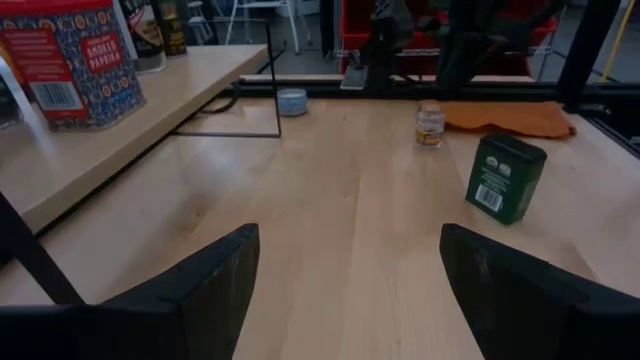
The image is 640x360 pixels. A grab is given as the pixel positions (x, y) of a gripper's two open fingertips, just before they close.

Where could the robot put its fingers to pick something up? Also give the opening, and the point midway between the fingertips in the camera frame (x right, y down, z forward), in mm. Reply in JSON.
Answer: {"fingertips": [[463, 157], [552, 184]], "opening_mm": 88, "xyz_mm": [192, -14, 338]}

